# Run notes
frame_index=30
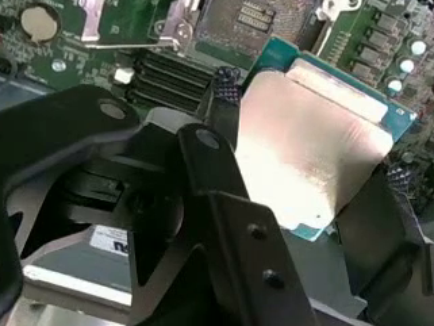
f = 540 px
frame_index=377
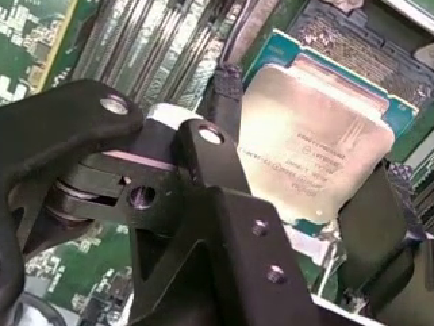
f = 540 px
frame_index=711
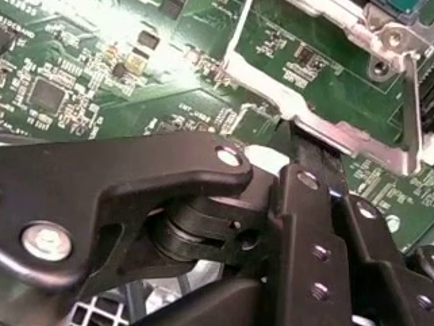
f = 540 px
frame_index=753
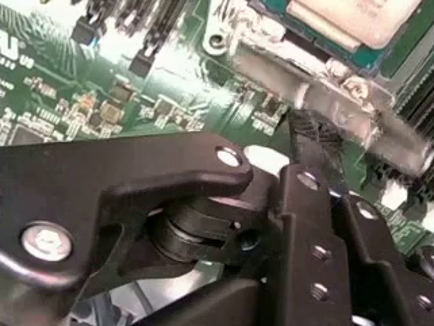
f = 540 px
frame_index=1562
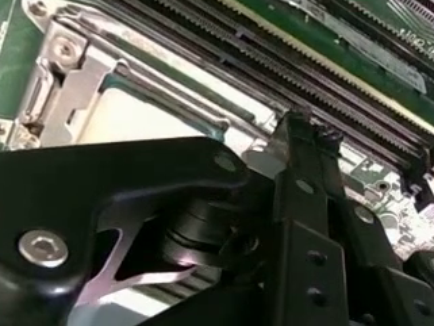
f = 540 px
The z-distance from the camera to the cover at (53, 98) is 179mm.
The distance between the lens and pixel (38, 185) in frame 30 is 88mm.
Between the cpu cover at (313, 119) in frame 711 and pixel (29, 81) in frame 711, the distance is 110mm.
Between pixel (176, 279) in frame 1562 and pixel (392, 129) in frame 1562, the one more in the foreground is pixel (176, 279) in frame 1562.
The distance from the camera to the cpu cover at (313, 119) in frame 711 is 158mm.
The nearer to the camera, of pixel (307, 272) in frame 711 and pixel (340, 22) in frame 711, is pixel (307, 272) in frame 711.
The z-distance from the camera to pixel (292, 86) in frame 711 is 198mm.
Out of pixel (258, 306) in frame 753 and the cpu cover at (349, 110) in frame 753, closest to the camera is pixel (258, 306) in frame 753.
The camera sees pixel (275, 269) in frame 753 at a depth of 86mm.
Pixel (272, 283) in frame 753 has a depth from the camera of 84mm.
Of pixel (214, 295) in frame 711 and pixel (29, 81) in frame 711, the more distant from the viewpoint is pixel (29, 81) in frame 711.
